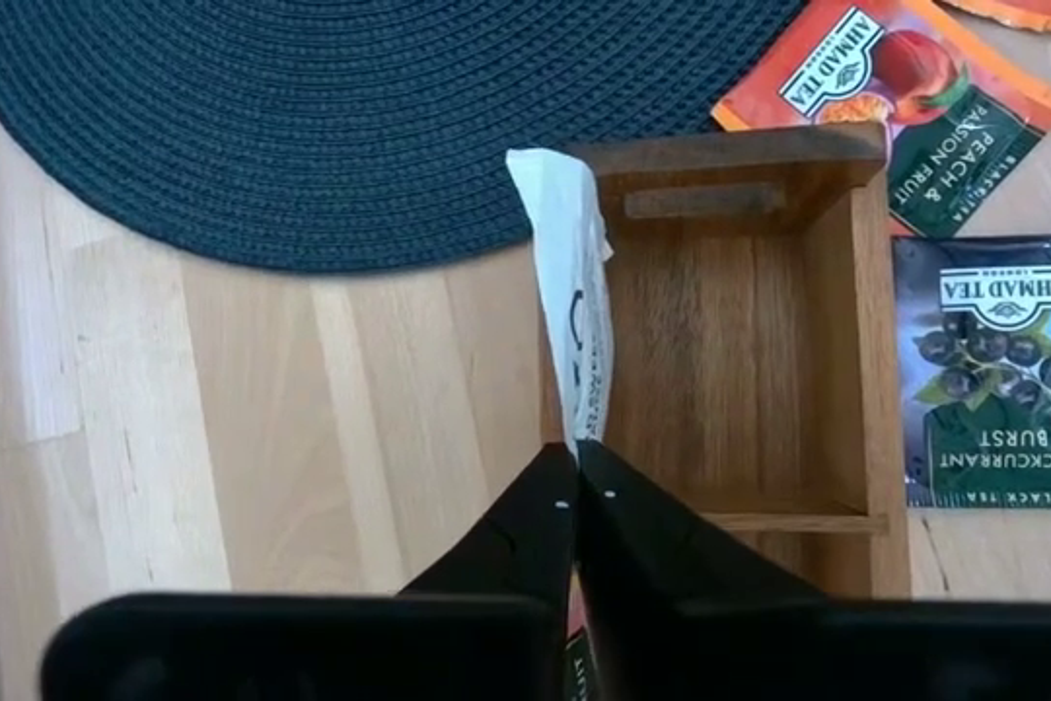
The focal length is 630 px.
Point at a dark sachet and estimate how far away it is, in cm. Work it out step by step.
Location: (1014, 349)
Edge pixels: (1011, 238), (1021, 507)
Apparent span = √((1021 − 1011)² + (507 − 238)²) = 269 px
Real span ≈ 7.4 cm
Distance from the camera = focal length × real span ÷ apparent span = 630 × 7.4 ÷ 269 = 17.3 cm
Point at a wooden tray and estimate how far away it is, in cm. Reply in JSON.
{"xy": [756, 415], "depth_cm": 18.0}
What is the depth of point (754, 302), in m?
0.18
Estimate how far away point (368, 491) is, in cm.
20.6
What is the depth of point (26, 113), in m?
0.24
